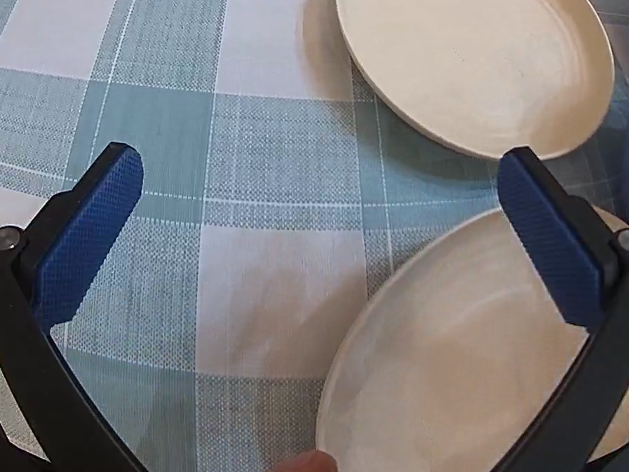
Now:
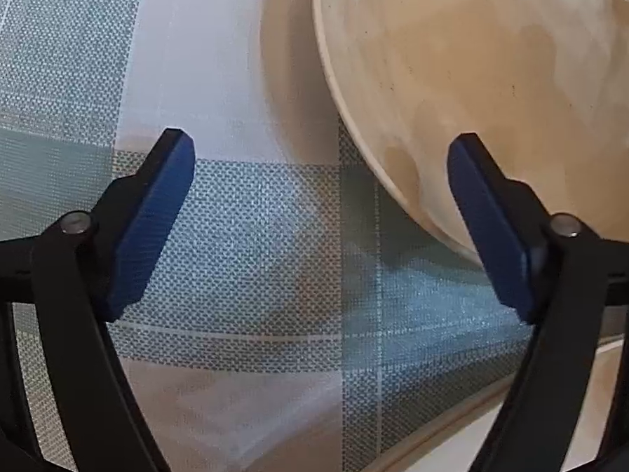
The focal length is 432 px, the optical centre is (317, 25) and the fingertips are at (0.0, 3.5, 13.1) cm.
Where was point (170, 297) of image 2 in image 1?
[250, 180]
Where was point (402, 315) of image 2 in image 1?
[402, 193]
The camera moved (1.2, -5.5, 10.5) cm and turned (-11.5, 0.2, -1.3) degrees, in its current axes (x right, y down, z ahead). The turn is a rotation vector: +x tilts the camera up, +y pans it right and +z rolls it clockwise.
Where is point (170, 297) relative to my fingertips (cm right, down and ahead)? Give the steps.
Same point in image 1: (250, 180)
Lens distortion: too large to triangulate
Estimated depth: about 11.7 cm
Right of the camera: about -4.9 cm
Down from the camera: about 9.1 cm
From the fingertips = (right, down, depth) - fingertips = (-4.9, 9.1, 11.7) - (0.0, 3.5, 13.1) = (-4.9, 5.6, -1.4) cm
Between the fingers? no
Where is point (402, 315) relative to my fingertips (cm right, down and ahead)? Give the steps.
Same point in image 1: (402, 193)
Lens distortion: too large to triangulate
Estimated depth: about 12.5 cm
Right of the camera: about 3.0 cm
Down from the camera: about 10.3 cm
From the fingertips = (right, down, depth) - fingertips = (3.0, 10.3, 12.5) - (0.0, 3.5, 13.1) = (3.0, 6.8, -0.6) cm
Between the fingers? no
